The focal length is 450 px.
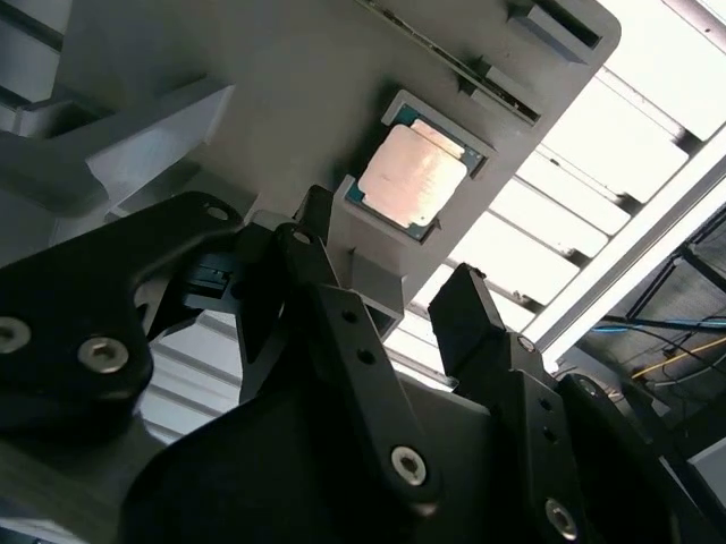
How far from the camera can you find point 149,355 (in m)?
0.07

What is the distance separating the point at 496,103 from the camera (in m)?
0.19

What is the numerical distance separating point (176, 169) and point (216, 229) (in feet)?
0.51

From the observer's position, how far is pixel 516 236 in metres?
0.26

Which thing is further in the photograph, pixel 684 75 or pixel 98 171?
pixel 684 75

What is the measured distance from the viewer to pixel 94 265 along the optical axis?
0.07 meters

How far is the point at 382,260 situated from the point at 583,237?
0.382 ft

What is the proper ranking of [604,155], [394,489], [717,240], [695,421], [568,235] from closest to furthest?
[394,489] → [604,155] → [568,235] → [717,240] → [695,421]

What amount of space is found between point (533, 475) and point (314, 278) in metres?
0.06

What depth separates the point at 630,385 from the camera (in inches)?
53.00

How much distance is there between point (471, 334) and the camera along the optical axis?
0.13 m

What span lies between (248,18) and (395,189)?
0.10m

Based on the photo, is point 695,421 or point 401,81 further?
point 695,421

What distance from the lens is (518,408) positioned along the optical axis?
0.09m

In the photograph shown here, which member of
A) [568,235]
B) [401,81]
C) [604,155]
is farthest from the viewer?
[568,235]

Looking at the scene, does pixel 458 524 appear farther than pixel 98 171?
No

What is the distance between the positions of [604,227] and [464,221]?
0.268 ft

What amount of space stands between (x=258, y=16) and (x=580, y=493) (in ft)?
0.70

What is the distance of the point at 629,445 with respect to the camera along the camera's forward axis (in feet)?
0.31

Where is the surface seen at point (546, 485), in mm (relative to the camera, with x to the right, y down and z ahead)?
(29, 34, 70)

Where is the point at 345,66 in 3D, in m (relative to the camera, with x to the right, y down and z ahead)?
(-0.007, -0.095, 0.208)

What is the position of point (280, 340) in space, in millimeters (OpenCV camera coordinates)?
(-18, 15, 98)

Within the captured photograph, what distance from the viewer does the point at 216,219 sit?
0.10 meters
